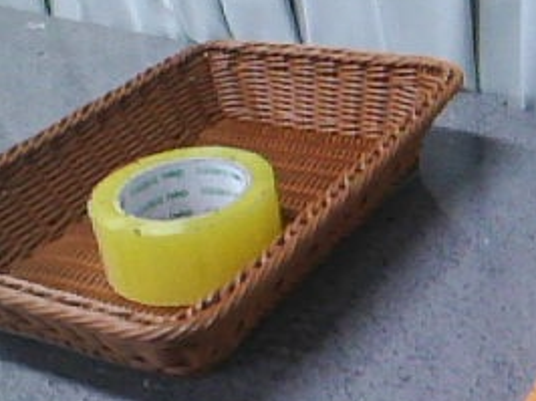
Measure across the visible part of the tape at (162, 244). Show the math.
Real size ~ 10.5 cm
Edges: (99, 247), (277, 202)
Apparent size = sqrt((277 - 99)**2 + (247 - 202)**2) = 184 px
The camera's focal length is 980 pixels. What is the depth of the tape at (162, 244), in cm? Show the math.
Depth = focal length * real size / apparent size = 980 * 10.5 / 184 = 55.9 cm
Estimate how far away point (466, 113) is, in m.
0.790
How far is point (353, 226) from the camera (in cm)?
62.2
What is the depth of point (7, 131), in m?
0.838
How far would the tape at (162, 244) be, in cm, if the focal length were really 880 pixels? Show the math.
Depth = focal length * real size / apparent size = 880 * 10.5 / 184 = 50.2 cm
